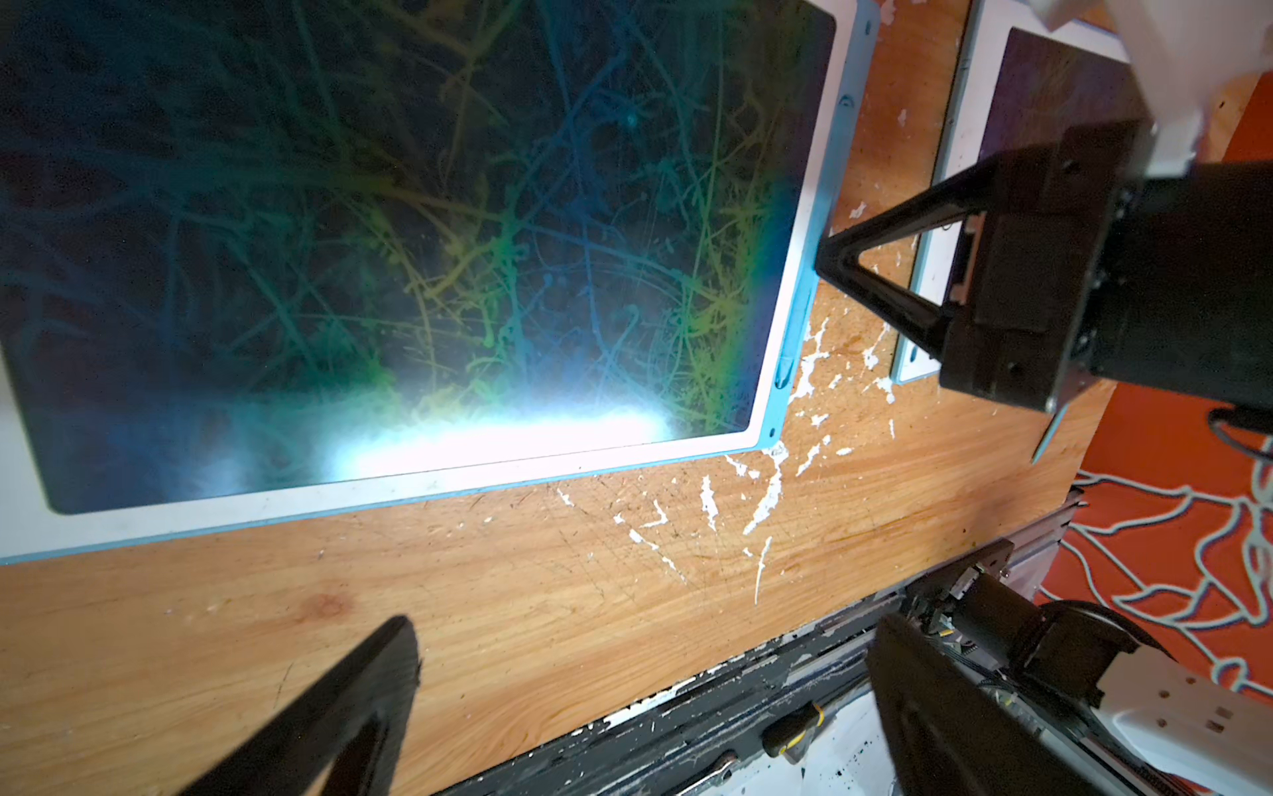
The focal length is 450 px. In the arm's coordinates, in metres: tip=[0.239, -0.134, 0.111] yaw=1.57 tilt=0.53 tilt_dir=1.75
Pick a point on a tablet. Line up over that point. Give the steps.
Tablet: pixel (400, 253)
Where the gripper would land: (517, 447)
Gap right in the image ≈ -0.027 m
Gap up in the image ≈ 0.069 m
Image right, in the arm's axes = (cos(yaw), sin(yaw)) = (cos(1.57), sin(1.57)) = (0.001, 1.000)
Image up, in the arm's axes = (-sin(yaw), cos(yaw)) = (-1.000, 0.001)
Move = gap right * image right + gap up * image up = -0.027 * (0.001, 1.000) + 0.069 * (-1.000, 0.001) = (-0.069, -0.027) m
Goal = tip + move = (0.239, -0.134) + (-0.069, -0.027) = (0.170, -0.161) m
Distance to move = sqrt((-0.069)^2 + (-0.027)^2) = 0.074 m
Lined up before moving (within 0.02 m)? 0.074 >= 0.02, so no
